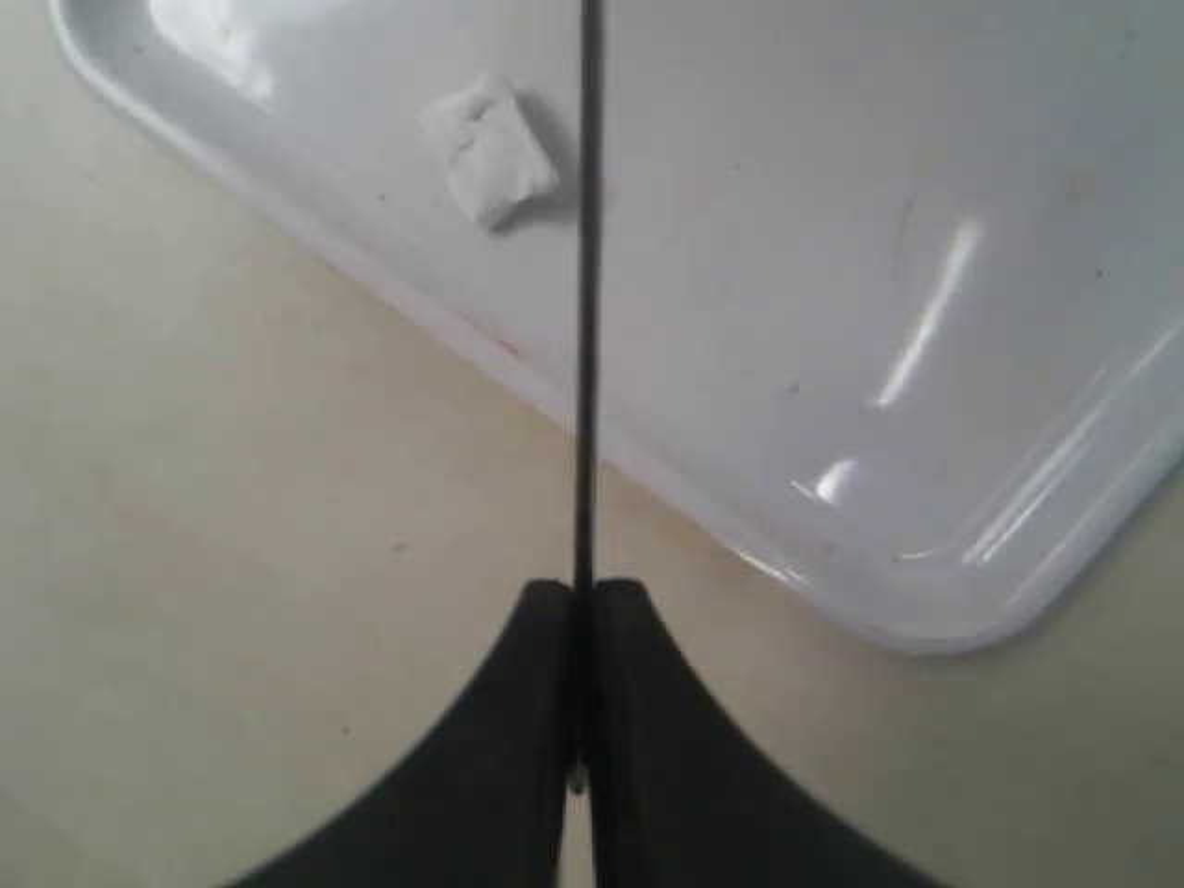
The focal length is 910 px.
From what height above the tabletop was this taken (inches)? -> The camera is at 8.1 inches.
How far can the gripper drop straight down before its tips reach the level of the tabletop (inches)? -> The drop is 3.6 inches.
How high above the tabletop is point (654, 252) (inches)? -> Its height is 0.0 inches.
